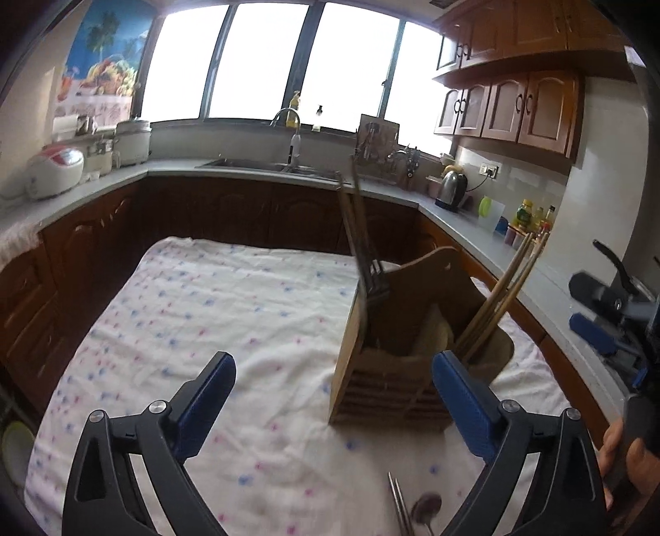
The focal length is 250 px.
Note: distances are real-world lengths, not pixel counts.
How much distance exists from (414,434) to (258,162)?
1677mm

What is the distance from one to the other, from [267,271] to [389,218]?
0.936m

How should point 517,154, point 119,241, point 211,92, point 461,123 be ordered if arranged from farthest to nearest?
point 211,92
point 461,123
point 517,154
point 119,241

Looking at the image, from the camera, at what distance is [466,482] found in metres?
0.181

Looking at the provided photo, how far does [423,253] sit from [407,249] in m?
0.187

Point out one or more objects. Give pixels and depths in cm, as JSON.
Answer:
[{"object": "wooden utensil holder", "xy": [396, 371], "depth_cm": 18.6}, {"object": "U-shaped kitchen counter", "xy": [248, 169], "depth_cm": 109.4}, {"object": "flowered cloth", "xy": [215, 322], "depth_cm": 32.0}]

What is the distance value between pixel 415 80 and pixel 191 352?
2.147 metres

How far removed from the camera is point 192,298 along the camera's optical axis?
0.349 meters

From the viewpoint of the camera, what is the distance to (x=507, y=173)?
3.828 feet

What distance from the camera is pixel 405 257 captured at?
1.308 meters

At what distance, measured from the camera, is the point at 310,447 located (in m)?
0.207

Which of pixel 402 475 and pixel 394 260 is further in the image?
pixel 394 260

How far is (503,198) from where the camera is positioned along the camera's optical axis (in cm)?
121.2

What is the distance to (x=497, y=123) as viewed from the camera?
0.894 metres

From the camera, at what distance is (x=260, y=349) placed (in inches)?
11.80

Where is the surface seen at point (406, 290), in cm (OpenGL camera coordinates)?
(6.4, -0.7, -21.9)

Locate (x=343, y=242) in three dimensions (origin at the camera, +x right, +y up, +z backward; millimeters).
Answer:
(49, 206, -1291)

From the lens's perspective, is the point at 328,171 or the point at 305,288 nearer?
the point at 305,288
